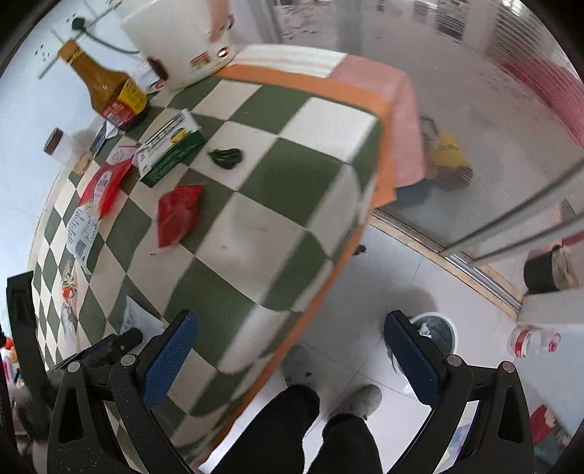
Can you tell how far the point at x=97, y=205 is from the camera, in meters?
around 0.273 m
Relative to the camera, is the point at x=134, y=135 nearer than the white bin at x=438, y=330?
yes
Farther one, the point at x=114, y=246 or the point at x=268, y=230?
the point at x=114, y=246
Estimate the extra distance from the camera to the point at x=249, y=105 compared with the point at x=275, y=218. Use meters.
around 0.040 m
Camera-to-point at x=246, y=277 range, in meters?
around 0.208 m
